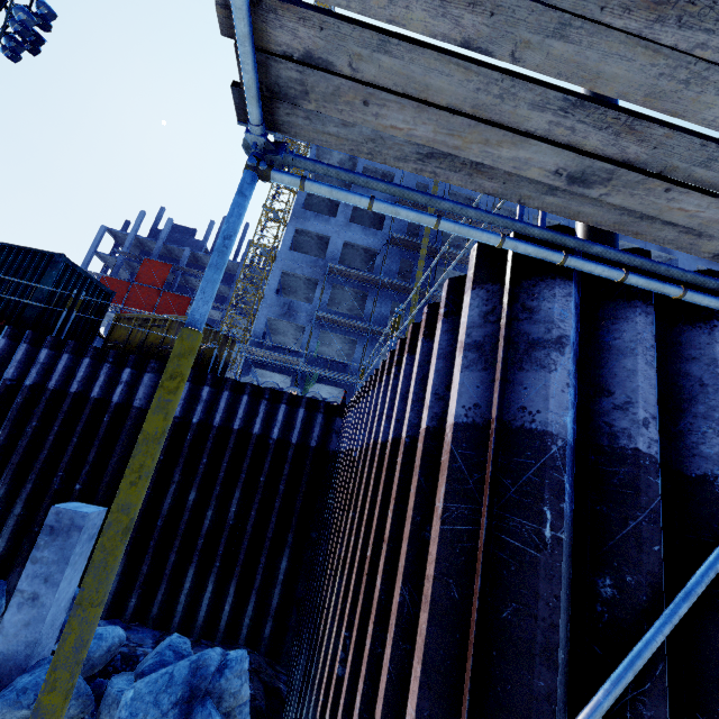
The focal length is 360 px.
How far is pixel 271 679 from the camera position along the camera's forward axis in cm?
717

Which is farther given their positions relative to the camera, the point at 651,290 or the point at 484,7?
the point at 651,290

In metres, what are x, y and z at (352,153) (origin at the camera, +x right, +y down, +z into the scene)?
(-0.04, -0.99, 1.73)

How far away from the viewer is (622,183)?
5.15ft

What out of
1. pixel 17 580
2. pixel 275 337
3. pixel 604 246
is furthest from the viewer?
pixel 275 337

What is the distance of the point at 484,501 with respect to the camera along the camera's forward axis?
70.2 inches

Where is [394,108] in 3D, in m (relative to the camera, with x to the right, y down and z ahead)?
(0.14, -1.03, 1.47)

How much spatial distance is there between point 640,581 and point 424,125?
2.24 meters

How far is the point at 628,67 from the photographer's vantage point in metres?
1.19

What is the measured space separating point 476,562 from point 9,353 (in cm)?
1175

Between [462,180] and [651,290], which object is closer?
[462,180]

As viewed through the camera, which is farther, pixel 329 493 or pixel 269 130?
pixel 329 493

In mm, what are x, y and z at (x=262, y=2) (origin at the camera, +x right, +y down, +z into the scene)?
(-331, -1215, 1225)

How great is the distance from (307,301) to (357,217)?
9.01m

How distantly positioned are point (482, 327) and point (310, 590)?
7.39 metres

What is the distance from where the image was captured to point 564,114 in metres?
1.36

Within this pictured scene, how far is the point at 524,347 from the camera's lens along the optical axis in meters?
1.96

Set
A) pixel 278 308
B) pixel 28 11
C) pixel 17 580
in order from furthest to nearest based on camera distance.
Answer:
pixel 278 308
pixel 28 11
pixel 17 580

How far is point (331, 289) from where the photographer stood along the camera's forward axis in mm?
30109

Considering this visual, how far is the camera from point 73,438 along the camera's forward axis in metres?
8.51

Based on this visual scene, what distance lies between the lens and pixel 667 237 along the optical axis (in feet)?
6.00

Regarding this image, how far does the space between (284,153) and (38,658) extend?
27.6ft

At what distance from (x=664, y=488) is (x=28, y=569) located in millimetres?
8374
